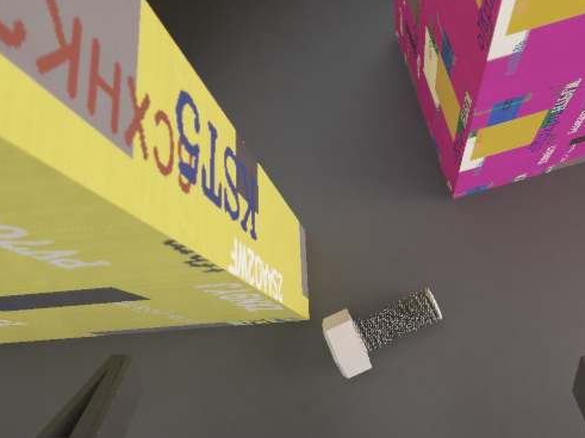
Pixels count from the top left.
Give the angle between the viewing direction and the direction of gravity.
19°.
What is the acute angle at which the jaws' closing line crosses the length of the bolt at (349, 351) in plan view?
24°.
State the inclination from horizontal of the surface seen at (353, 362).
59°.
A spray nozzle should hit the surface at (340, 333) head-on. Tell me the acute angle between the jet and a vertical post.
1°.
